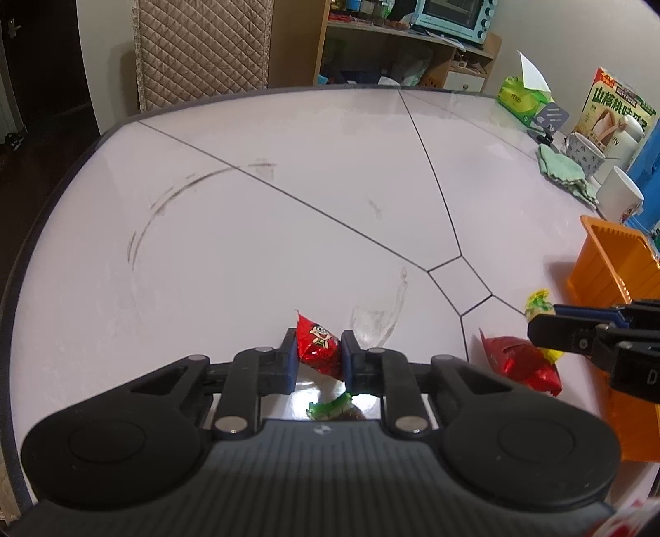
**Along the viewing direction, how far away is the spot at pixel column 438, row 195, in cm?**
Approx. 30 centimetres.

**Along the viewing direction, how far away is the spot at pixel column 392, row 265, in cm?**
Approx. 23 centimetres.

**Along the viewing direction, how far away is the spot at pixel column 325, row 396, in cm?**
Approx. 17 centimetres.

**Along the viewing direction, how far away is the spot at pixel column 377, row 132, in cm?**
Approx. 36 centimetres.

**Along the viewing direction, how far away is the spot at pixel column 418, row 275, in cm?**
Approx. 23 centimetres.

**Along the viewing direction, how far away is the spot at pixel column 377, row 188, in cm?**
Approx. 29 centimetres.

